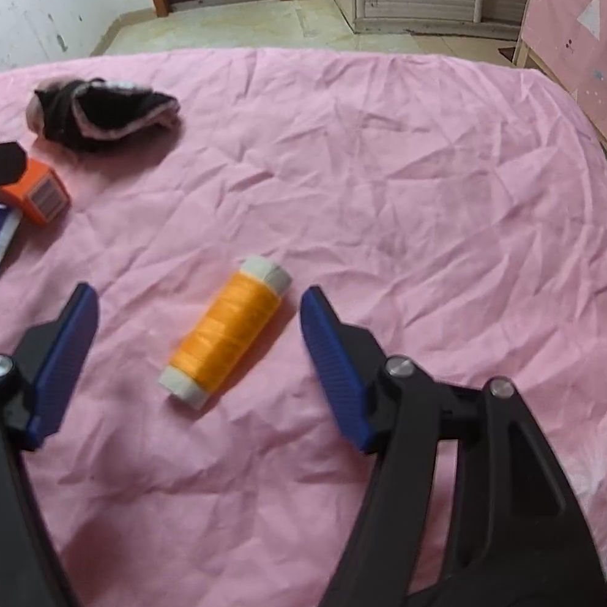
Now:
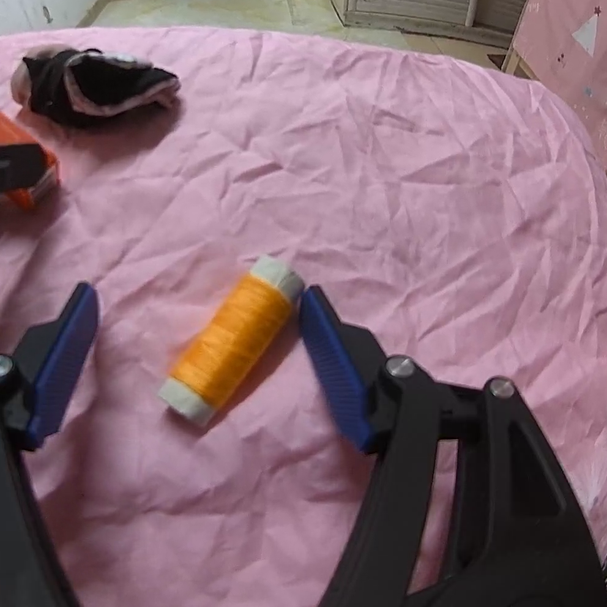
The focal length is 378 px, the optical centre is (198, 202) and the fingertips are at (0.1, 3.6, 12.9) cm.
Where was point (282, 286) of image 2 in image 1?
[268, 279]
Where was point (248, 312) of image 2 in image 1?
[236, 305]
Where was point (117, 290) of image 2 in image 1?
[125, 293]
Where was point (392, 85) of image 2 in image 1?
[380, 89]
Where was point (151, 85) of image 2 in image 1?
[151, 109]
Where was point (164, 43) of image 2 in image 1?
[165, 68]
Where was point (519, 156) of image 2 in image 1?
[507, 145]
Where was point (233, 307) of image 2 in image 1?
[224, 300]
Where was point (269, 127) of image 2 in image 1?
[262, 139]
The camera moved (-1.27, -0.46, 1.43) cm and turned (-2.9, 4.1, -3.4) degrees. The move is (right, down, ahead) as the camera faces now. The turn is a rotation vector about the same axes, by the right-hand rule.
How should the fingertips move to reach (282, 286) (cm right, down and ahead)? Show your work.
In image 1: (268, 279)
Lens distortion: small
Corrected for the turn = (268, 279) rotated by (2.9, -4.1, 3.4) degrees = (236, 262)
Parallax in x = 236 - 282 = -46 px
Pixels from centre = 236 - 198 = 38 px
Depth = (focal length * move right - pixels from centre * move ahead) / parallax = (378 * (-1.27) - 38 * 1.43) / (-46) = (-480.06 - 54.34) / (-46) = -534.4 / (-46) = 11.6 cm
Right of the camera ~ 2.7 cm
Down from the camera ~ 2.7 cm
Offset = (right, down, depth) - fingertips = (2.7, 2.7, 11.6) - (0.1, 3.6, 12.9) = (2.6, -0.9, -1.3) cm
Between the fingers? maybe
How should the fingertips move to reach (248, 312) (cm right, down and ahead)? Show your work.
In image 1: (236, 305)
Lens distortion: small
Corrected for the turn = (236, 305) rotated by (2.9, -4.1, 3.4) degrees = (203, 286)
Parallax in x = 203 - 248 = -45 px
Pixels from centre = 203 - 198 = 5 px
Depth = (focal length * move right - pixels from centre * move ahead) / parallax = (378 * (-1.27) - 5 * 1.43) / (-45) = (-480.06 - 7.15) / (-45) = -487.21 / (-45) = 10.8 cm
Right of the camera ~ 1.5 cm
Down from the camera ~ 3.3 cm
Offset = (right, down, depth) - fingertips = (1.5, 3.3, 10.8) - (0.1, 3.6, 12.9) = (1.4, -0.3, -2.1) cm
Between the fingers? yes
